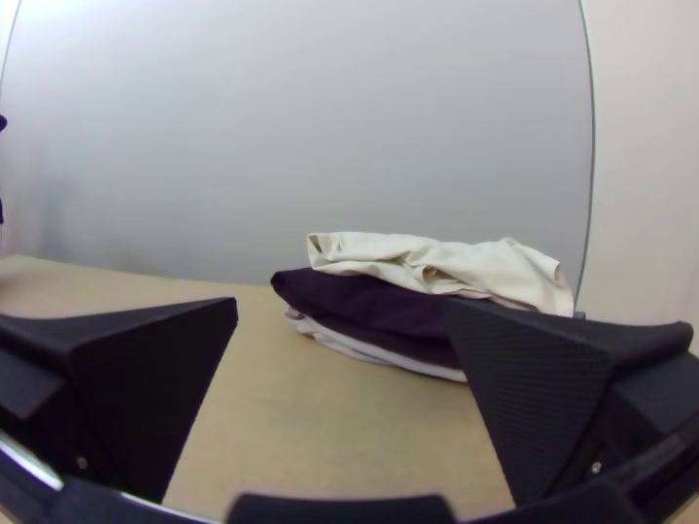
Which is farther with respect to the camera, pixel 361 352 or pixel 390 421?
pixel 361 352

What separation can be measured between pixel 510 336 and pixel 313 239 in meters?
0.340

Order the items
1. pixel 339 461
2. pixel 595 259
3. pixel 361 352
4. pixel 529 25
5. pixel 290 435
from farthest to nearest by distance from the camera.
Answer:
1. pixel 595 259
2. pixel 529 25
3. pixel 361 352
4. pixel 290 435
5. pixel 339 461

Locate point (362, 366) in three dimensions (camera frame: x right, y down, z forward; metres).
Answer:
(0.015, 0.116, 0.359)

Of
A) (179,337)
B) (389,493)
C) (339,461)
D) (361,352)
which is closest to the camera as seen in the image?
(179,337)

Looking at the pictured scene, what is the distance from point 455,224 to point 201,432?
60.0 centimetres

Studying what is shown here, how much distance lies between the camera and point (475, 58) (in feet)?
1.869

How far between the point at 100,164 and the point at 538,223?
42.03 inches

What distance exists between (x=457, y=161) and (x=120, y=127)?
0.782 meters

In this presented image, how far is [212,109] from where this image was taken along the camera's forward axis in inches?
23.99

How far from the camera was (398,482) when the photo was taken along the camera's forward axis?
205mm

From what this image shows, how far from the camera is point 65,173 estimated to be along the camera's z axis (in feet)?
2.111

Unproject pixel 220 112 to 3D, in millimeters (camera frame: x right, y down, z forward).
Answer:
(-271, -309, 612)

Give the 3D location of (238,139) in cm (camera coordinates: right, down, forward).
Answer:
(-23.1, -25.0, 62.9)

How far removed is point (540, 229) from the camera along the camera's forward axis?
26.62 inches

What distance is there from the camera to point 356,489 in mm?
200

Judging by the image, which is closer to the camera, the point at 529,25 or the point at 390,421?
the point at 390,421

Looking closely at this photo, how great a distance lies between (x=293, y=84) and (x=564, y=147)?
0.620m

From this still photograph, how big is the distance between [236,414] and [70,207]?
2.696 feet

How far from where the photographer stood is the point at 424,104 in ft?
1.984

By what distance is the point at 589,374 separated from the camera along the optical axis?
0.045 meters

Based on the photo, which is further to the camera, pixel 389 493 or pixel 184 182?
pixel 184 182

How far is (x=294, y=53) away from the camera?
0.576 m
